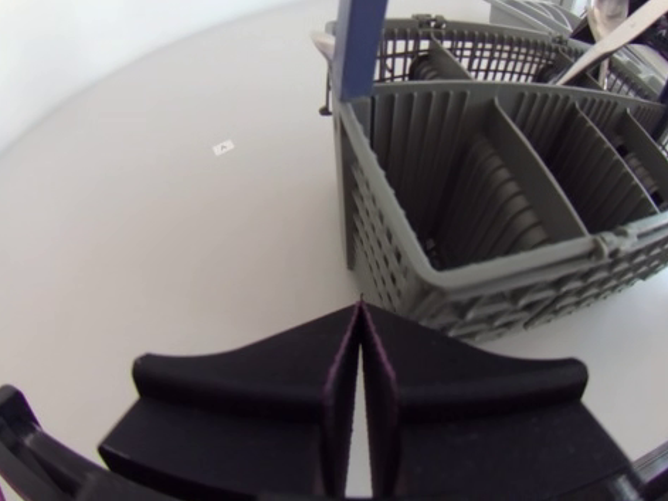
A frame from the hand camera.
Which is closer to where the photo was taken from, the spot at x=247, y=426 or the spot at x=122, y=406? the spot at x=247, y=426
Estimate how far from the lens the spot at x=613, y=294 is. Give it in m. 0.168 metres
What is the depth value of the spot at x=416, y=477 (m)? 0.032 metres
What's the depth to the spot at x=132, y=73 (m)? 0.389 metres
